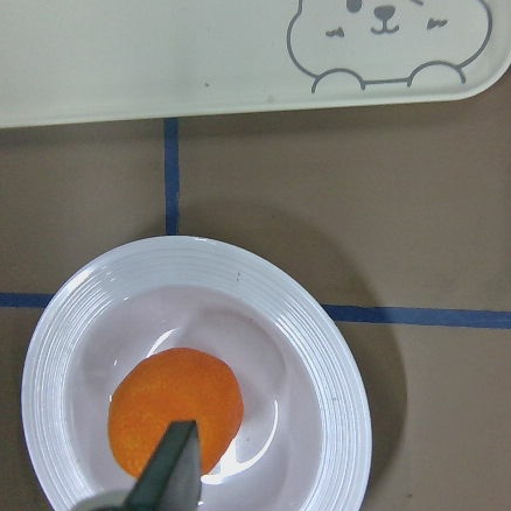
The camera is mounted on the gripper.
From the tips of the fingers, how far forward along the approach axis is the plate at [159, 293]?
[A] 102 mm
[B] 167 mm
[B]
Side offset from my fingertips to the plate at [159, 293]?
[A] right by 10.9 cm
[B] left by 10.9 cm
[B]
